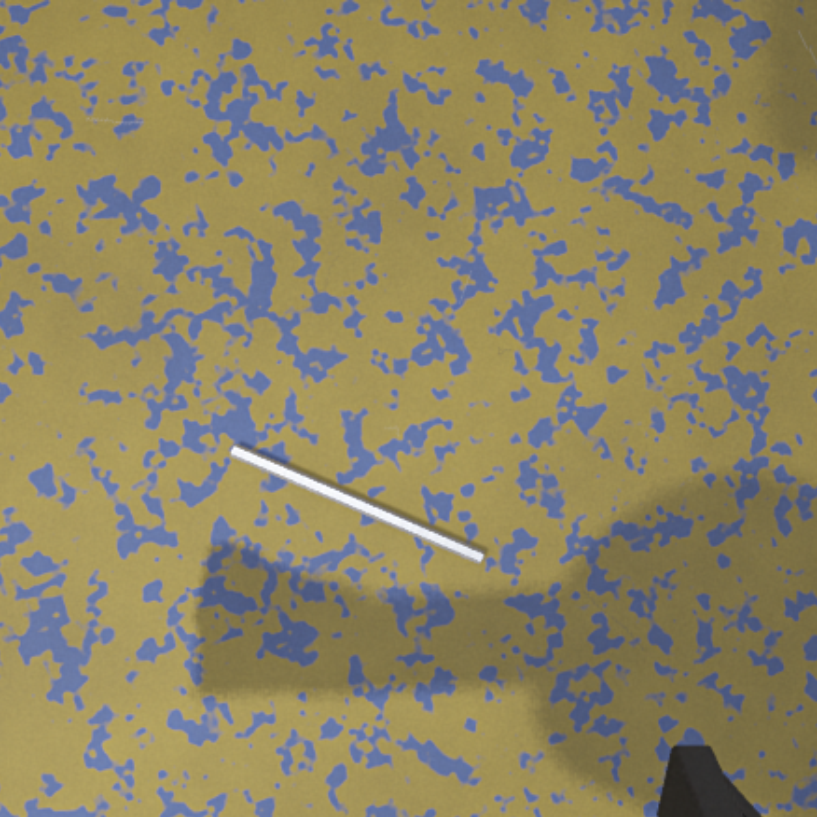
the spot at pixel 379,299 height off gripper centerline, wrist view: 1.9 inches up
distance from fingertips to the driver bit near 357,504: 2.7 inches
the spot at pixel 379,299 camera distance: 6.7 inches
